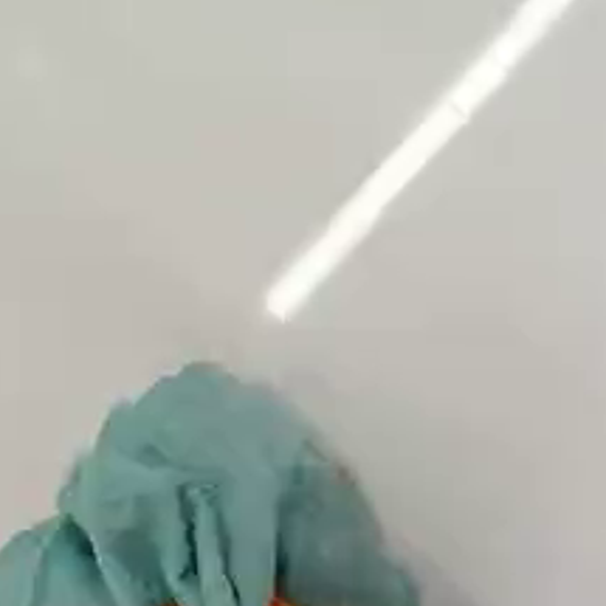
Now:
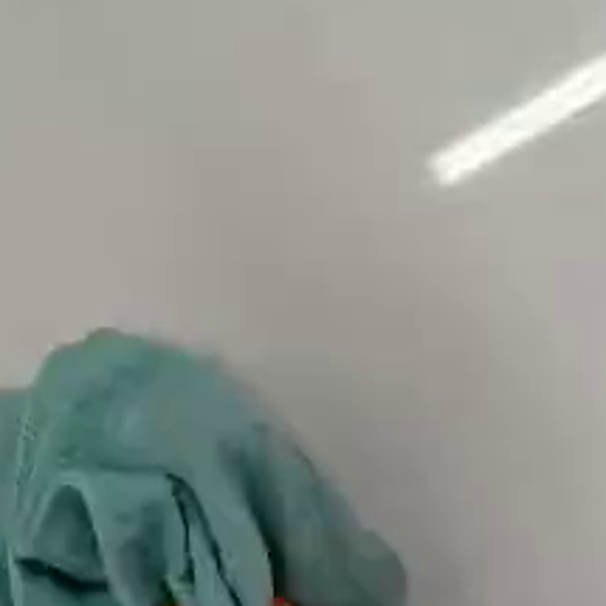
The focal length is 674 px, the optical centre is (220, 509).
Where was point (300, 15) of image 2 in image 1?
out of view
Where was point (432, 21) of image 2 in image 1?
out of view
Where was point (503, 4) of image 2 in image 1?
out of view
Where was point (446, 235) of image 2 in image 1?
out of view
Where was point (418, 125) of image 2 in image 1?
out of view
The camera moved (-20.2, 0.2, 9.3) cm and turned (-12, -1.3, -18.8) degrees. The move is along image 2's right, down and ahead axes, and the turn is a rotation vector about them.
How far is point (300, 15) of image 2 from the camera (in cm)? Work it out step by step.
Same point in image 1: out of view, so can't triangulate
Estimated depth ≈ 22.2 cm
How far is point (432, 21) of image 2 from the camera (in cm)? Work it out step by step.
Same point in image 1: out of view, so can't triangulate
Estimated depth ≈ 21.2 cm
